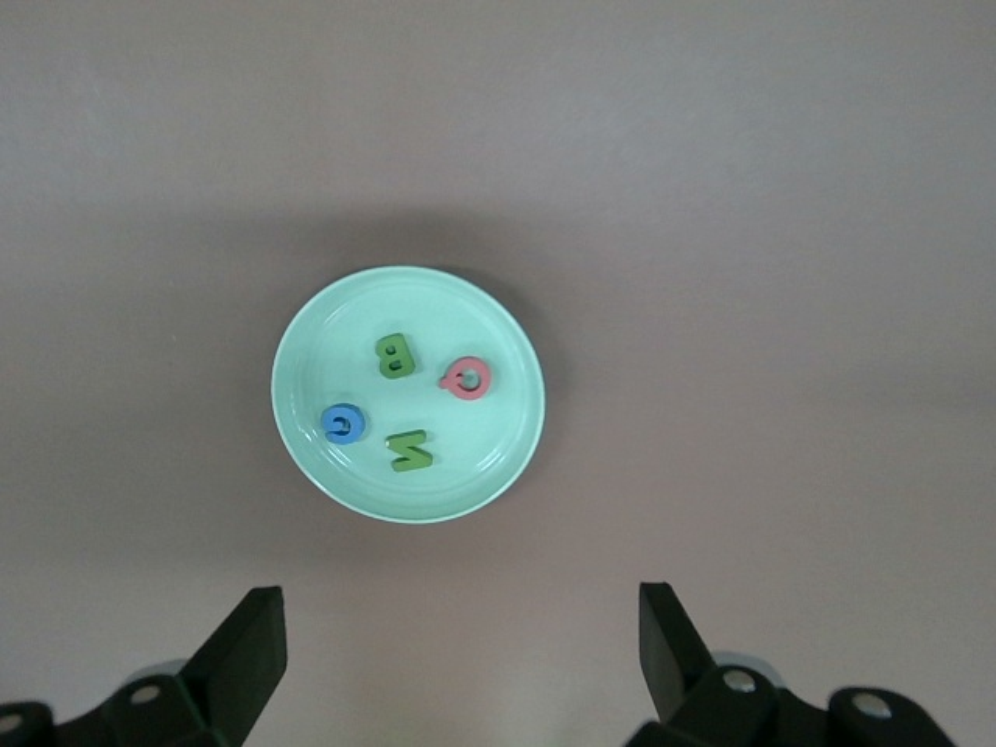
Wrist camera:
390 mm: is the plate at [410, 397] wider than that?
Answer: no
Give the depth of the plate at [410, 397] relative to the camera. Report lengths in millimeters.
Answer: It's about 457 mm away.
